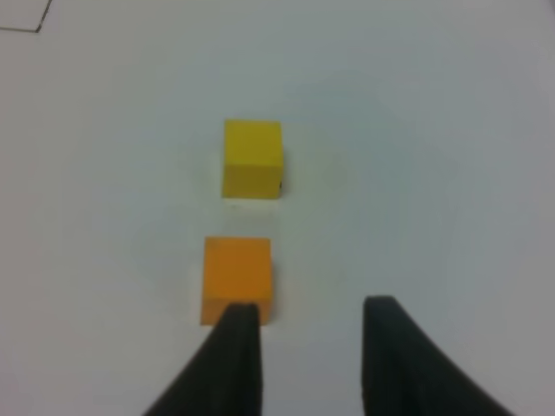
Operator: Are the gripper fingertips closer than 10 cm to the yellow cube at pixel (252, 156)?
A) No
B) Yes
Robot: A
